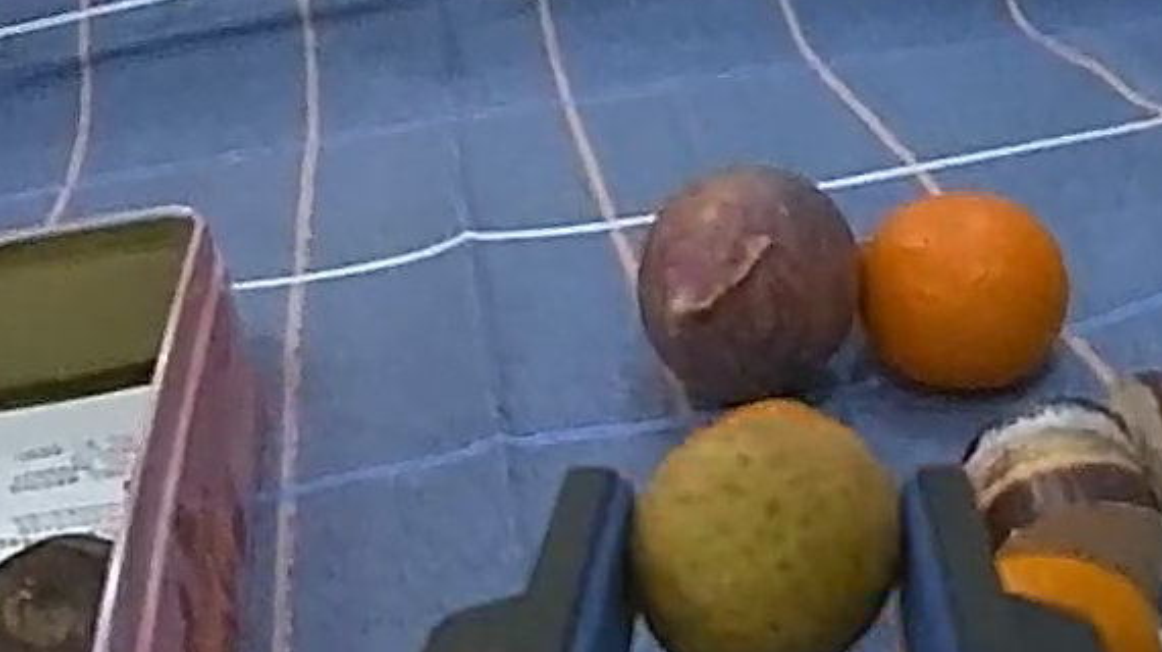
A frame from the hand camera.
1. The round yellow-green fruit at (771, 522) — how wide is it in reality in metres? Roughly is fine.
0.03 metres
2. Which of these is closer to the viewer: the purple-brown fruit at (749, 255) or the round yellow-green fruit at (771, 522)?
the round yellow-green fruit
